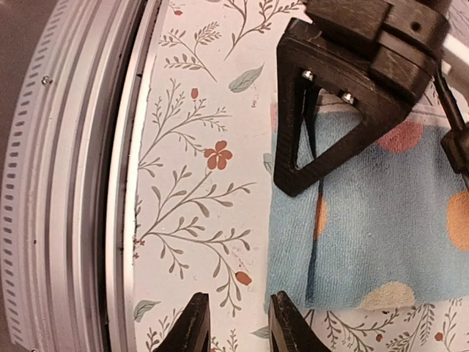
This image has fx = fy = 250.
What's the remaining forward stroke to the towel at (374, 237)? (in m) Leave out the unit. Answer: 0.04
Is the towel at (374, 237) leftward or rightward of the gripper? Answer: right
